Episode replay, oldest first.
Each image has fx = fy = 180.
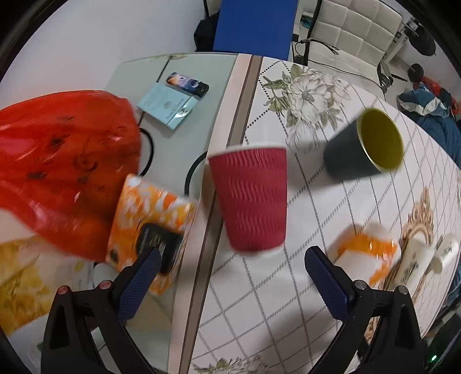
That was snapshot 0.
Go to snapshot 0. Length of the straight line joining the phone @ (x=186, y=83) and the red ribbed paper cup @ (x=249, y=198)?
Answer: 22.8 cm
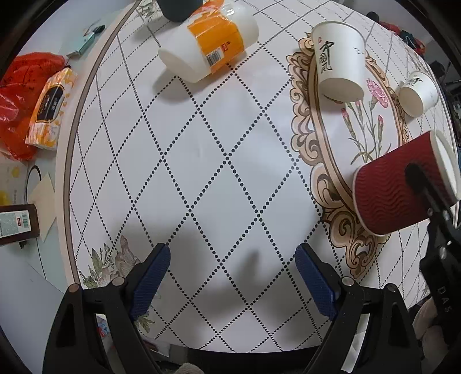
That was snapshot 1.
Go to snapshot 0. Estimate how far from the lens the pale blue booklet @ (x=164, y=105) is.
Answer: 25.3 cm
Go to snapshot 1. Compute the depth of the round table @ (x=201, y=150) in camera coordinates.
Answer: 17.1 cm
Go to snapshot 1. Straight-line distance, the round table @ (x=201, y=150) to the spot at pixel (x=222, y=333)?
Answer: 22.5 cm
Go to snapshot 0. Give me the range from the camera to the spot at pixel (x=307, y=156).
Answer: 23.6 cm
